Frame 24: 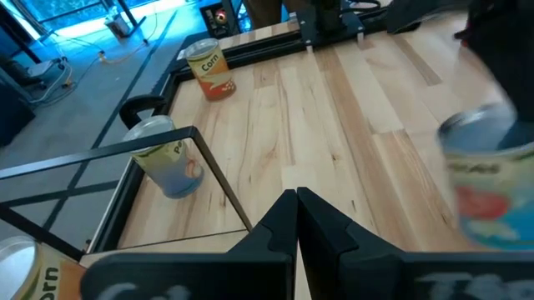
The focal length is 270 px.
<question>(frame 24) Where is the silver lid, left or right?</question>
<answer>Right.</answer>
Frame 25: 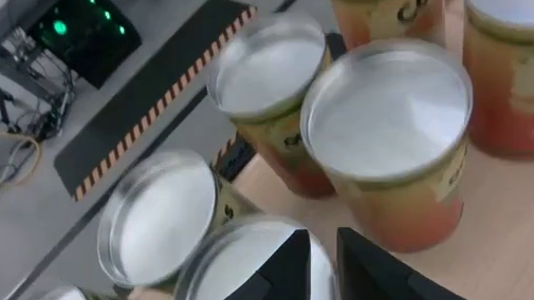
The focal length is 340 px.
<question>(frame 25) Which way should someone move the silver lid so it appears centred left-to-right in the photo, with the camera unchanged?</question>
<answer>Right.</answer>
